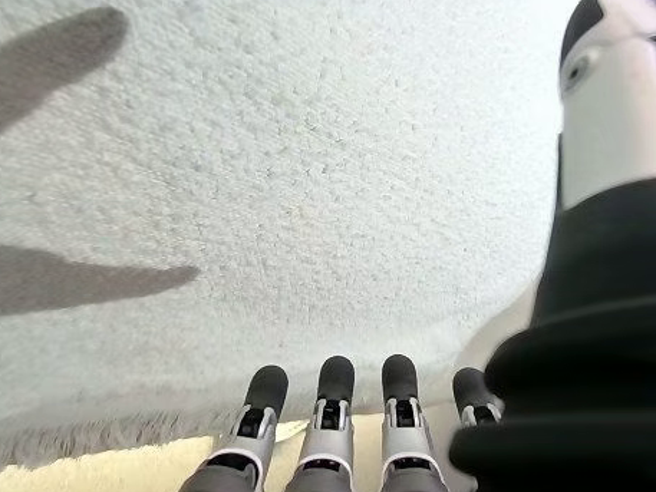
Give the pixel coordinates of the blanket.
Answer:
[269, 132]

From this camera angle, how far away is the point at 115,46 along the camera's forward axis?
0.14 m

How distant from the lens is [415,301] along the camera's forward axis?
1.048ft

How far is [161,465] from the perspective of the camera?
1.753 ft

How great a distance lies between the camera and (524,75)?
27.3cm

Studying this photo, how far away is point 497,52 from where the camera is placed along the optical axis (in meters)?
0.25

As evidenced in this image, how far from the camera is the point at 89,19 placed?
0.439 ft
